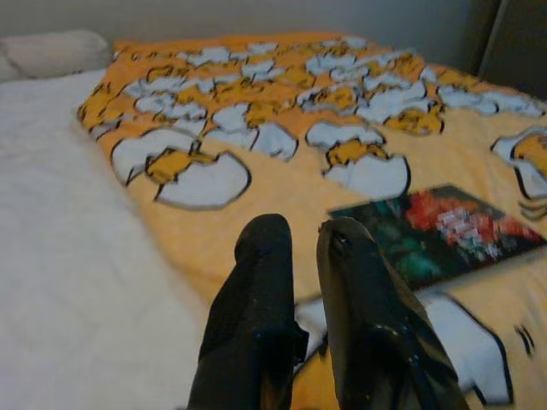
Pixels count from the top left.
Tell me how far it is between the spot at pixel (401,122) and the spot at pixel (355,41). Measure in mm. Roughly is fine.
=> Around 669 millimeters.
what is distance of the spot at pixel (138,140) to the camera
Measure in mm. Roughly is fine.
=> Around 547 millimeters.
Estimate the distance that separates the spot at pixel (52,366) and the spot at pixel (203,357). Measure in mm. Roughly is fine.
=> Around 314 millimeters.
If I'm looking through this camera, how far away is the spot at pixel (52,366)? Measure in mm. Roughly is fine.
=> Around 297 millimeters.
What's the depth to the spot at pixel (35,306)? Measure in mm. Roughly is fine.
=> Around 345 millimeters.
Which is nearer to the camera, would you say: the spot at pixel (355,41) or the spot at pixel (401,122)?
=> The spot at pixel (401,122).
